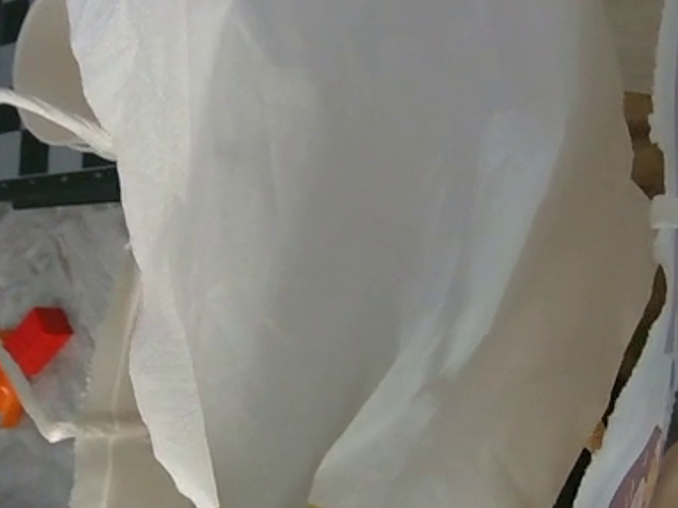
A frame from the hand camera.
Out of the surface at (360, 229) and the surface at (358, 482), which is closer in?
Comparing the surface at (360, 229) with the surface at (358, 482), the nearer to the camera is the surface at (360, 229).

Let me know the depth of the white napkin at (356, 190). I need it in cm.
From the viewpoint of this photo, the white napkin at (356, 190) is 9.7 centimetres away.

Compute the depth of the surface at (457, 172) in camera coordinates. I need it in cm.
The surface at (457, 172) has a depth from the camera of 11.4 centimetres.

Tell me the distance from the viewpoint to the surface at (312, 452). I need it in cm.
In this image, the depth of the surface at (312, 452) is roughly 8.1 centimetres.

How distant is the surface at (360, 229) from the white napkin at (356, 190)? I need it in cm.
The Euclidean distance from the white napkin at (356, 190) to the surface at (360, 229) measures 0.5 centimetres.

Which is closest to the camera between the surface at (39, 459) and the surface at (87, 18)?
For the surface at (39, 459) versus the surface at (87, 18), closer to the camera is the surface at (87, 18).

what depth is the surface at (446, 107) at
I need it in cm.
The distance from the camera to the surface at (446, 107) comes out to 11.2 centimetres.

